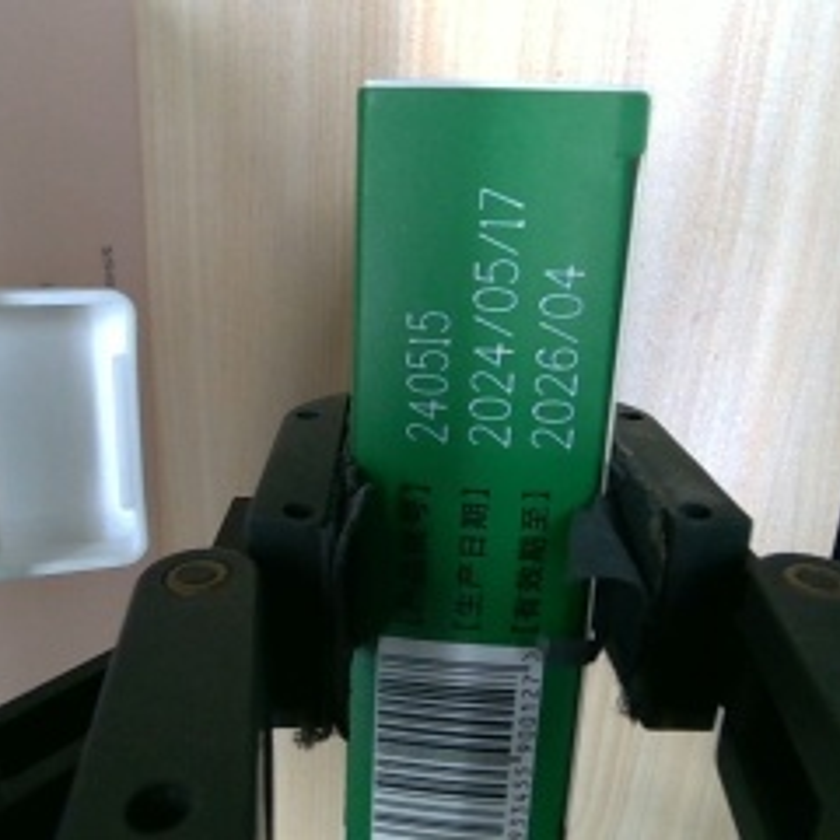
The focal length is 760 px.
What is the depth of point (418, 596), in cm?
9.1
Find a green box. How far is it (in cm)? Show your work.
Position in the image: (495, 166)
Edges: (353, 458), (602, 465)
Size in pixels = sqrt((602 - 353)**2 + (465 - 458)**2) = 249 px
Physical size ~ 2.8 cm
Distance from the camera = focal length * physical size / size in pixels = 760 * 2.8 / 249 = 8.5 cm
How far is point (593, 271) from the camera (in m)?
0.081
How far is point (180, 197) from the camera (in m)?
0.214
